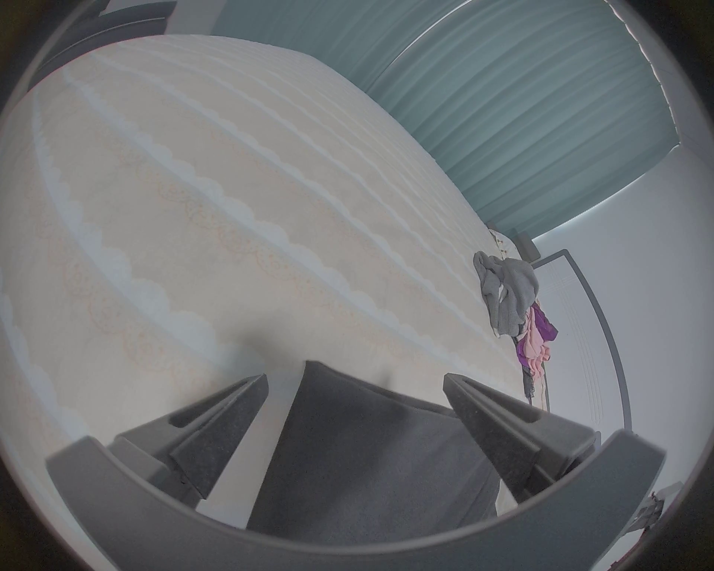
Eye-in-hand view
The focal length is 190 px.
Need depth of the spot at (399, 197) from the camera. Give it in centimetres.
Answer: That's 28 centimetres.
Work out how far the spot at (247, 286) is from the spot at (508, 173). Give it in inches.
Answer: 66 inches or so.
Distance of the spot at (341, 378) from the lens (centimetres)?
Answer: I'd estimate 11 centimetres.
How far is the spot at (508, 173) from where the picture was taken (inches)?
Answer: About 41 inches from the camera.
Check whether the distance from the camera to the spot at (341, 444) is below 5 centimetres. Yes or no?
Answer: no
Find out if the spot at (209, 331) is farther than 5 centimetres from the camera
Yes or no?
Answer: yes
